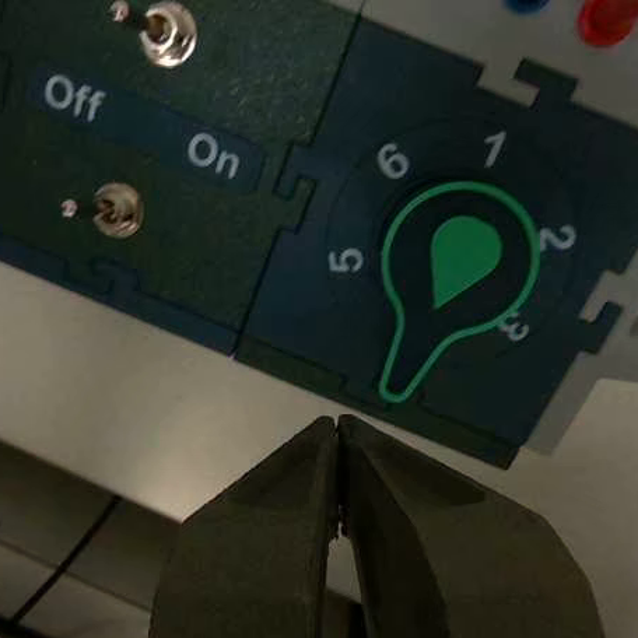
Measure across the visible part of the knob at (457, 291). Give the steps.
Real size ≈ 3.9 cm
Edge pixels: (385, 291), (530, 292)
Size in the image = √((530 − 385)² + (292 − 291)²) = 145 px
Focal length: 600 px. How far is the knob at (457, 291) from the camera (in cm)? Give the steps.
Depth = focal length × real size ÷ size in the image = 600 × 3.9 ÷ 145 = 16.1 cm
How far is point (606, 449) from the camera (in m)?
0.284
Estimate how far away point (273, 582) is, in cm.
7.1
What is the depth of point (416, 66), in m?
0.166
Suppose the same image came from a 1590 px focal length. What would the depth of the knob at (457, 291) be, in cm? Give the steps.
Depth = focal length × real size ÷ size in the image = 1590 × 3.9 ÷ 145 = 42.8 cm
